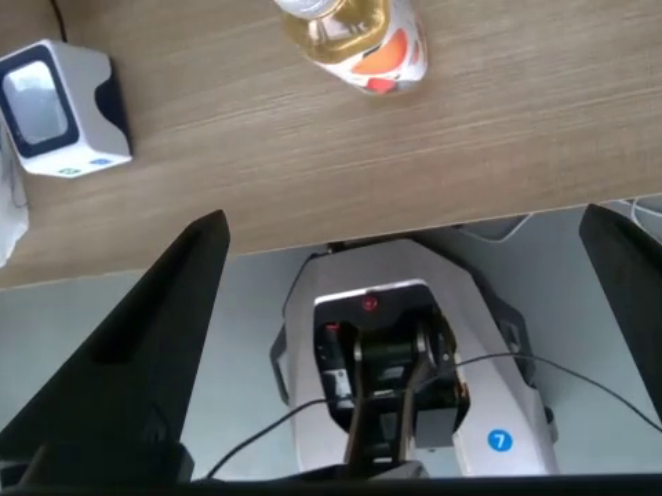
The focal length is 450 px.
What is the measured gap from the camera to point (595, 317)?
1.005m

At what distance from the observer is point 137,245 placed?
0.463 metres

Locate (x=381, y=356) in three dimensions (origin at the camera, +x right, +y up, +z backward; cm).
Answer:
(11.3, -23.7, -98.3)

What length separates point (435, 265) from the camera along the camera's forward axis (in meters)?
0.998

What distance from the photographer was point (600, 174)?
0.307 metres

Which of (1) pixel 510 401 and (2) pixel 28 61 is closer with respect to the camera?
(2) pixel 28 61

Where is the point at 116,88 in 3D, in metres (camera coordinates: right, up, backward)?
(-0.206, 0.154, -0.450)

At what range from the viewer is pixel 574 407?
3.436 feet

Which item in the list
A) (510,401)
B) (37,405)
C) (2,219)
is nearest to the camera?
(37,405)

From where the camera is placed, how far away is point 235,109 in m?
0.405

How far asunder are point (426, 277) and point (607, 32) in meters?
0.726

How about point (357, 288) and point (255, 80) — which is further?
point (357, 288)

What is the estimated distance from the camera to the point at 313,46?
267 mm

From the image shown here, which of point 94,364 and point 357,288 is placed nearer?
point 94,364

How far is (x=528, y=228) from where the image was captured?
40.86 inches

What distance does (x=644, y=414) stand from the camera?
3.207 feet

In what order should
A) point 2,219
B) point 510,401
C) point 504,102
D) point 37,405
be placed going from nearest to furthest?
point 37,405, point 504,102, point 2,219, point 510,401

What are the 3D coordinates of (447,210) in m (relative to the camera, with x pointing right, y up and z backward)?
(0.092, 0.030, -0.348)

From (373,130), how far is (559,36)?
0.150 meters

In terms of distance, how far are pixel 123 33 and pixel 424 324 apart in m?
0.761

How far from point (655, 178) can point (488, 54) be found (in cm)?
14.8

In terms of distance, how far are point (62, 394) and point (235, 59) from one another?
0.375 meters

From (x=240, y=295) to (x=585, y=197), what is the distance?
1.069 meters
